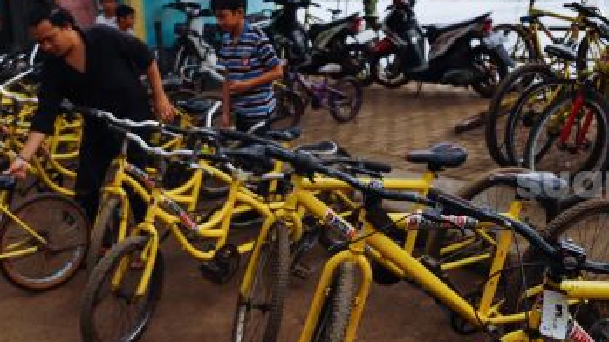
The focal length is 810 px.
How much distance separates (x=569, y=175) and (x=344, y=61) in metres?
4.86

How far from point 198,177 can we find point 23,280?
1.36 metres

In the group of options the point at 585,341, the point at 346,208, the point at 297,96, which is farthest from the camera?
the point at 297,96

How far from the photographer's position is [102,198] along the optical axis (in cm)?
458

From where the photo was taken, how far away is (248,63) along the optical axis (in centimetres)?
554

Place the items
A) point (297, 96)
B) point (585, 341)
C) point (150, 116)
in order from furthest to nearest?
point (297, 96) > point (150, 116) > point (585, 341)

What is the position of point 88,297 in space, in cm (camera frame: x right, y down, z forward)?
(-101, 59, 371)

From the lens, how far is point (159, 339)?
4.22 m

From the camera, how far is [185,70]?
8.82 metres

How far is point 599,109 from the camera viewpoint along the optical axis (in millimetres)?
5149

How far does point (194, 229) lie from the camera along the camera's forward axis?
4.14 m

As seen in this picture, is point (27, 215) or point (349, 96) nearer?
point (27, 215)

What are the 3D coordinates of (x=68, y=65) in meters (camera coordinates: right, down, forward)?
(-1.40, -0.63, 4.73)

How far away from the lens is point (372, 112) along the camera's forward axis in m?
9.02

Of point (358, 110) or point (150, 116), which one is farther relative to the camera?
point (358, 110)

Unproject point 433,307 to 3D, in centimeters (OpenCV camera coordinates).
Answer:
(70, 75, 451)

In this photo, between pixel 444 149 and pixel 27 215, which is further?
pixel 27 215

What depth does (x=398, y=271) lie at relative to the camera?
2978mm

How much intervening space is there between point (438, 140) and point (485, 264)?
355 centimetres

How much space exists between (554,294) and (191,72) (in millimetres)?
7127

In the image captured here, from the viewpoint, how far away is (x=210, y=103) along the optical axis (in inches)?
237

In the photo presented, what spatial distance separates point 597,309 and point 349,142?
449cm

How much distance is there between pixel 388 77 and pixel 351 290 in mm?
7433
